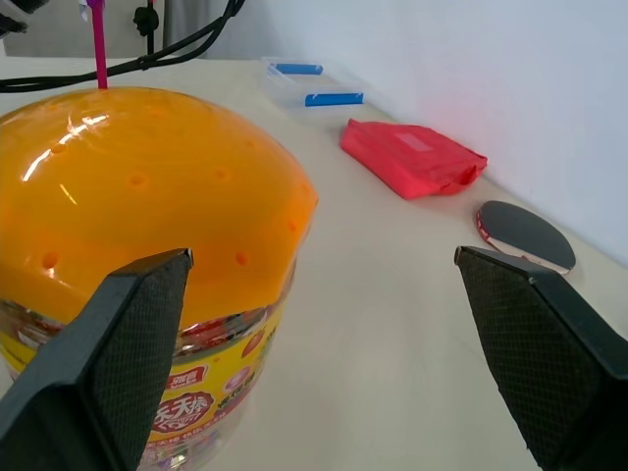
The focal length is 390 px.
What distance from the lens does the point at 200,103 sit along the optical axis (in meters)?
0.174

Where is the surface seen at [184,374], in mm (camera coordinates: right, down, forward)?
(-48, 56, 151)

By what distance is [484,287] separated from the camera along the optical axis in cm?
8.9

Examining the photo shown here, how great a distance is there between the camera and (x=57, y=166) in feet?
0.401

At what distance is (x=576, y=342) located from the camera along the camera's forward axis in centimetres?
6.1

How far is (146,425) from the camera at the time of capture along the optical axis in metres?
0.073

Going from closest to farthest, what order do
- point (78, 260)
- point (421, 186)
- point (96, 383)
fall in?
point (96, 383), point (78, 260), point (421, 186)

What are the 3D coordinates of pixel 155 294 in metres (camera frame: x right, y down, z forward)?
(-0.031, 0.013, 0.078)

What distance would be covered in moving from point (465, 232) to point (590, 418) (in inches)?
19.70

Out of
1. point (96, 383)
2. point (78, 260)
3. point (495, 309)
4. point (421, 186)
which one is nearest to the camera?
point (96, 383)

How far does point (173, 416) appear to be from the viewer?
171 millimetres

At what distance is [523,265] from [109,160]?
12.4cm

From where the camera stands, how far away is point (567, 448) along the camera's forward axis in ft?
0.206

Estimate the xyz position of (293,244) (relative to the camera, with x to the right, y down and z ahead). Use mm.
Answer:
(-5, 5, 151)

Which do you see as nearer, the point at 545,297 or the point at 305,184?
the point at 545,297

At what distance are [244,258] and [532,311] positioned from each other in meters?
0.088

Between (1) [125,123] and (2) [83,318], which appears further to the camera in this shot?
(1) [125,123]

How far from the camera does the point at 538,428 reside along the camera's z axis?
0.227ft

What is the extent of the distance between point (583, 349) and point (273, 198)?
0.111 metres

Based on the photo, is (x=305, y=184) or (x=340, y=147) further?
(x=340, y=147)

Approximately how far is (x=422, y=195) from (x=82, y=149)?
1.593 ft

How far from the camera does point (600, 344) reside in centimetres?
6.0

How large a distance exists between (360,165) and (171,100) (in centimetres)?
45.8
